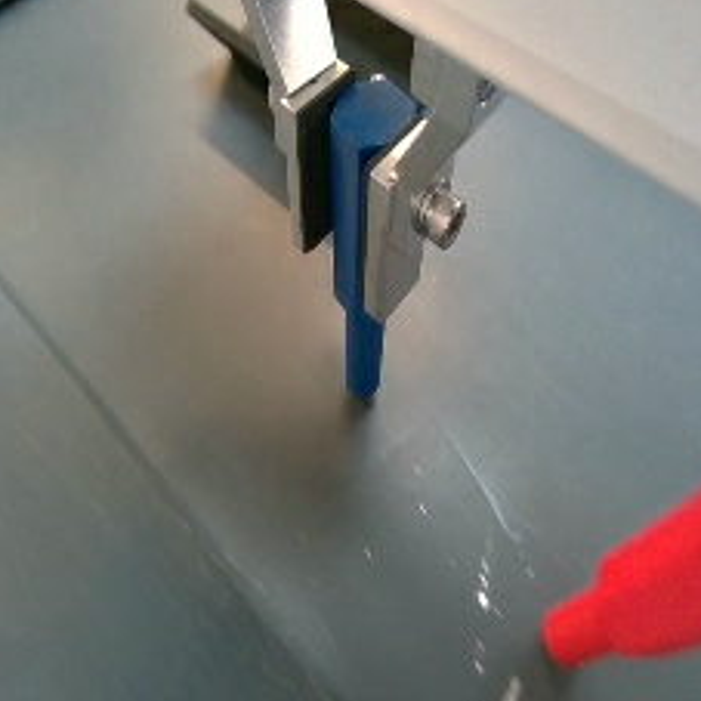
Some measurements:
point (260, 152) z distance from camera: 27.2 cm
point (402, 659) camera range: 17.1 cm
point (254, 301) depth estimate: 23.1 cm
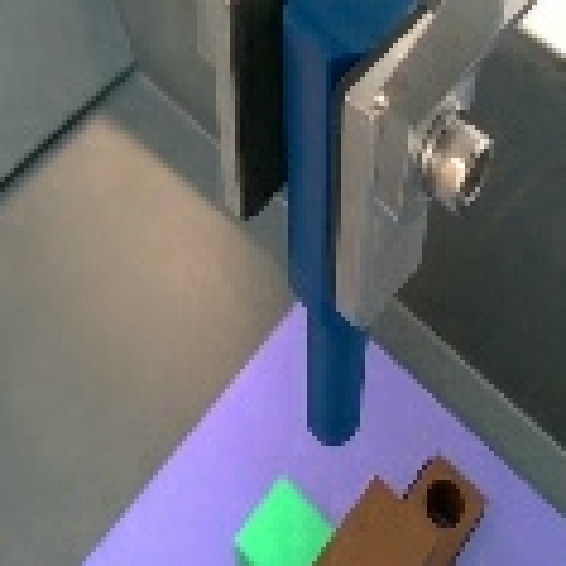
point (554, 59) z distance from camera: 35.7 cm
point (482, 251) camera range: 42.5 cm
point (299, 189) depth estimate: 14.4 cm
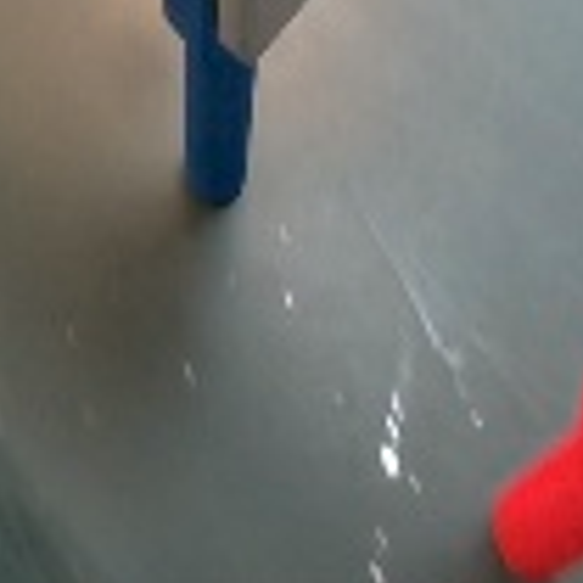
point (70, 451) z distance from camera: 18.3 cm
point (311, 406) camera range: 19.4 cm
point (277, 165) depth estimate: 20.9 cm
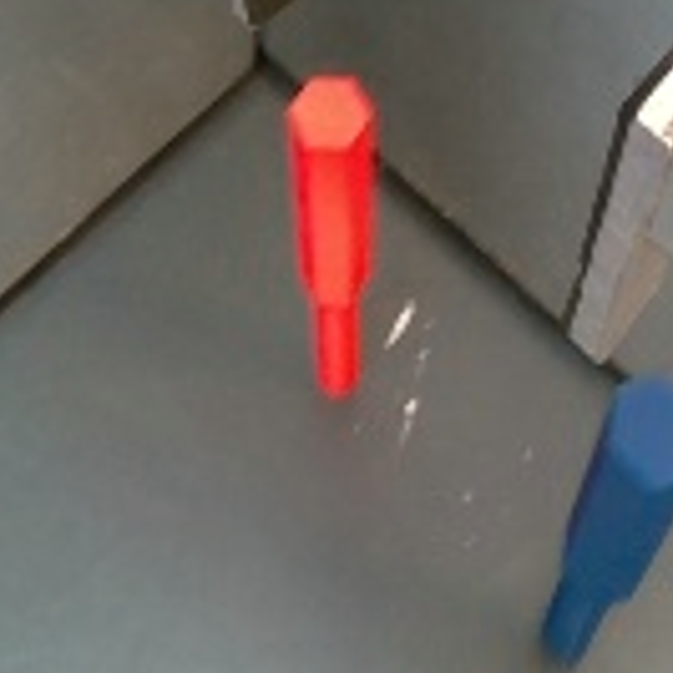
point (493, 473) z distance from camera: 28.0 cm
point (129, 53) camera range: 33.1 cm
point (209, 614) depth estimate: 26.1 cm
